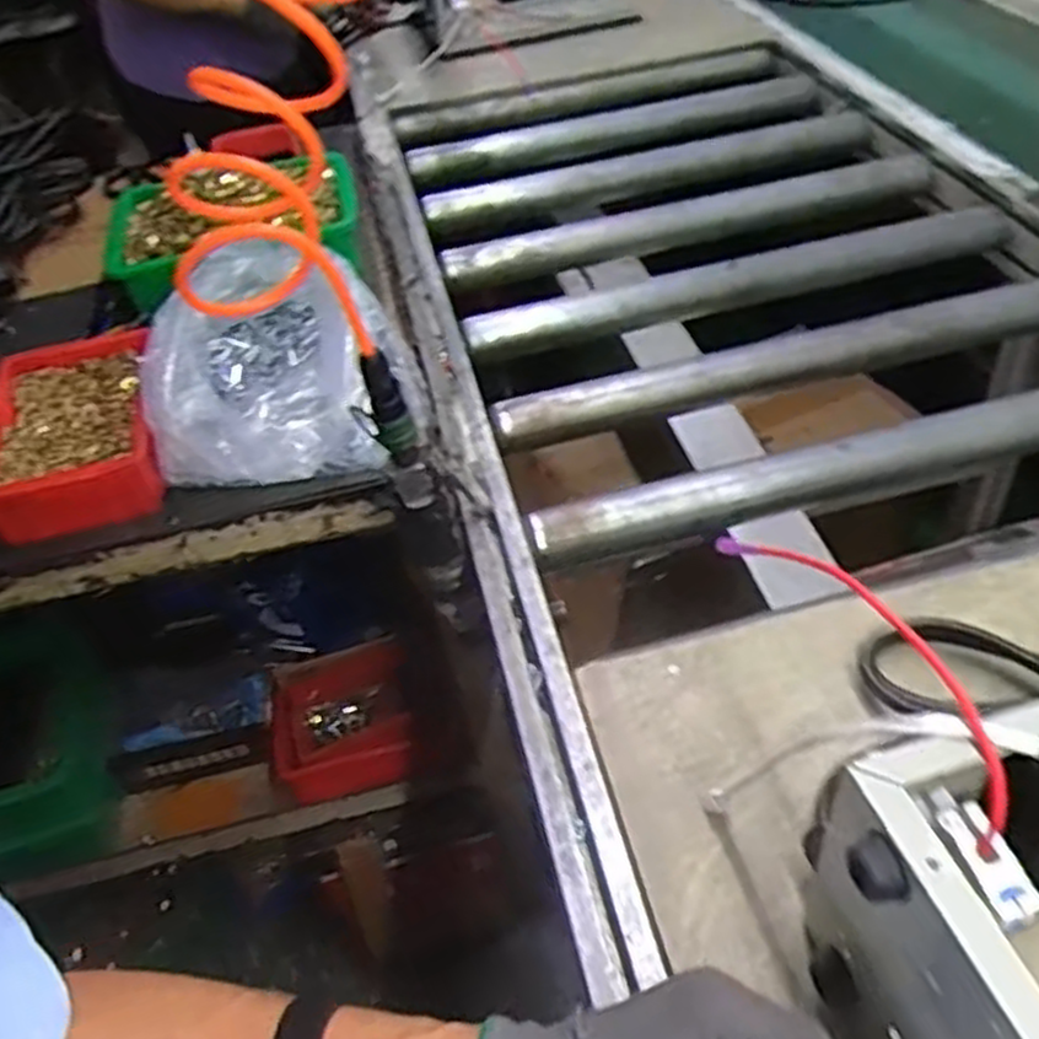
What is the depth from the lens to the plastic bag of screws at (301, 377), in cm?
75.0
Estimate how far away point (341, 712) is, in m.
0.940
